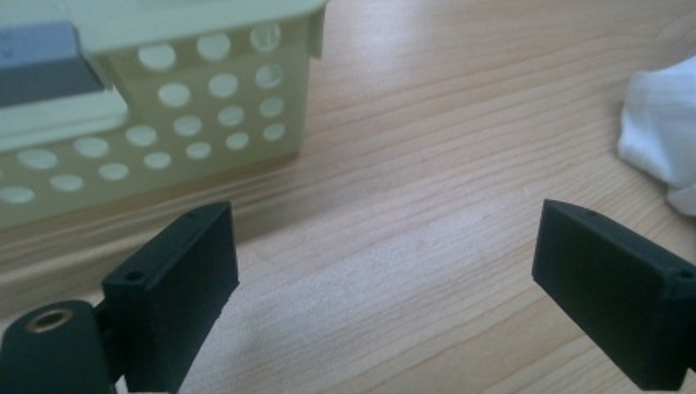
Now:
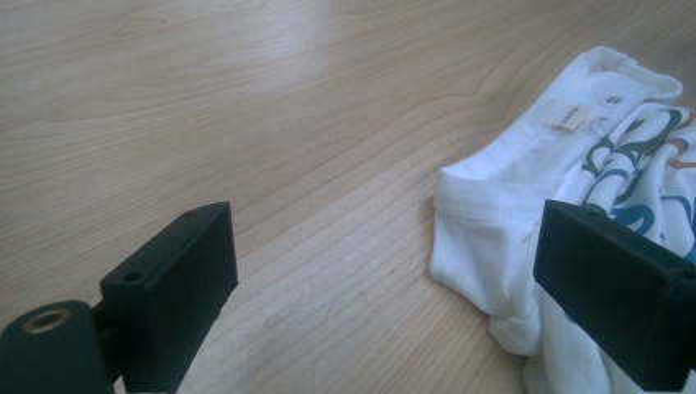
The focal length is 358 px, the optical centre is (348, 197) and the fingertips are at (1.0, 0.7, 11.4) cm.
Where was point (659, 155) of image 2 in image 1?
out of view
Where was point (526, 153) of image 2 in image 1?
out of view
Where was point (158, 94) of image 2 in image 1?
out of view
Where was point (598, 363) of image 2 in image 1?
out of view
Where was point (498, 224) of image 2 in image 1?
out of view
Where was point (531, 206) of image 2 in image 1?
out of view
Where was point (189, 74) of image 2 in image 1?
out of view
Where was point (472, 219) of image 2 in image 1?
[675, 103]
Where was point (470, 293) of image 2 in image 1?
[656, 165]
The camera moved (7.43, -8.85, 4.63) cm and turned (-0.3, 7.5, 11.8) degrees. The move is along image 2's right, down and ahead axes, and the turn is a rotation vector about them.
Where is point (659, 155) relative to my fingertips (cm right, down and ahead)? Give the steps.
Same point in image 1: out of view, so can't triangulate
Depth ≈ 15.5 cm
Right of the camera ≈ 13.6 cm
Down from the camera ≈ -1.9 cm
Offset = (right, down, depth) − fingertips = (13.6, -1.9, 15.5) − (1.0, 0.7, 11.4) = (12.6, -2.6, 4.1) cm
Between the fingers? no
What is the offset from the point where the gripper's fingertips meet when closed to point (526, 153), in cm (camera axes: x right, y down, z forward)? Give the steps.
Same point in image 1: out of view, so can't triangulate
Depth ≈ 17.1 cm
Right of the camera = (x − centre x) × depth / focal length = (526 − 348) × 17.1 / 358 = 8.5 cm
Down from the camera = (y − centre y) × depth / focal length = (153 − 197) × 17.1 / 358 = -2.1 cm
Offset = (right, down, depth) − fingertips = (8.5, -2.1, 17.1) − (1.0, 0.7, 11.4) = (7.5, -2.8, 5.7) cm
Between the fingers? no
